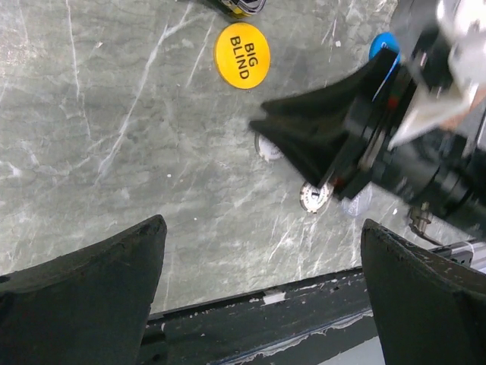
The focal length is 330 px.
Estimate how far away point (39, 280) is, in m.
0.075
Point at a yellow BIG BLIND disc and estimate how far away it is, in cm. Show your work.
Location: (242, 52)
Edges: (242, 23), (242, 88)
Size in pixels = 88 - 23 = 65 px
Physical size ~ 5.0 cm
Depth = focal length * physical size / size in pixels = 330 * 5.0 / 65 = 25.4 cm
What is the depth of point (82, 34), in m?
0.200
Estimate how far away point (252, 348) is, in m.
0.349
